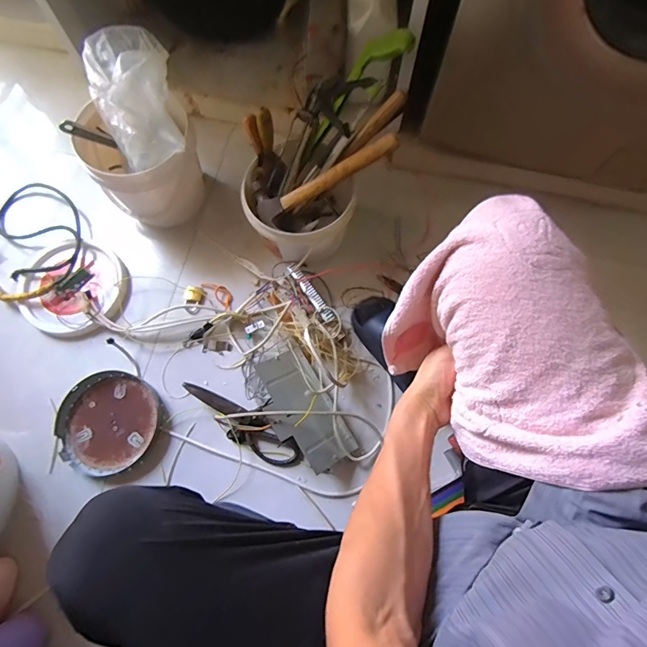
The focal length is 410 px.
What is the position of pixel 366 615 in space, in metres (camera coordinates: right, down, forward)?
(0.033, 0.224, 0.313)

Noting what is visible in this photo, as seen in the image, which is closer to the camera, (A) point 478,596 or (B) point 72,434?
(A) point 478,596

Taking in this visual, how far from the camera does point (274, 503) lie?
2.543ft

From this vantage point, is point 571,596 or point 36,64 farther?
point 36,64

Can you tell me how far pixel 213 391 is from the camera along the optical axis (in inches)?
32.97

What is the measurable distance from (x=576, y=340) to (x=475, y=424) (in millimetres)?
129

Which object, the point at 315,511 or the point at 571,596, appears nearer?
the point at 571,596

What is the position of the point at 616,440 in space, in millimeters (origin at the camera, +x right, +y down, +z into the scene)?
(249, 100, 347)

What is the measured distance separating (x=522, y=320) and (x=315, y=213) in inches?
26.69

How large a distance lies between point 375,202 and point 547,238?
59.3cm

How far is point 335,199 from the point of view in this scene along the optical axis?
0.98 meters

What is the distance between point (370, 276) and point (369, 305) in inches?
4.08

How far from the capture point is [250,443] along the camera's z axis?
2.630 feet

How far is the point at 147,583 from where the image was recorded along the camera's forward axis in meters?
0.34

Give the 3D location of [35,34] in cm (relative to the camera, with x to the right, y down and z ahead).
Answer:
(-78.2, -78.4, 111.0)

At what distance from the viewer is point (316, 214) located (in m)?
0.96

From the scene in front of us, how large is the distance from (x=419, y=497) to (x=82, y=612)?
314mm

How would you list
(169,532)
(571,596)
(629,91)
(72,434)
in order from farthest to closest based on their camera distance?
1. (72,434)
2. (629,91)
3. (169,532)
4. (571,596)

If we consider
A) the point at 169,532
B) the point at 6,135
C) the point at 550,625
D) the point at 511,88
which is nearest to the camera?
the point at 550,625

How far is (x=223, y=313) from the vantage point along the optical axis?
85.6cm

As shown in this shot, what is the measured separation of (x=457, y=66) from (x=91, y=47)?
2.251 feet

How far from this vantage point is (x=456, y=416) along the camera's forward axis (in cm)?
45.7

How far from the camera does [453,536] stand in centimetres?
39.9
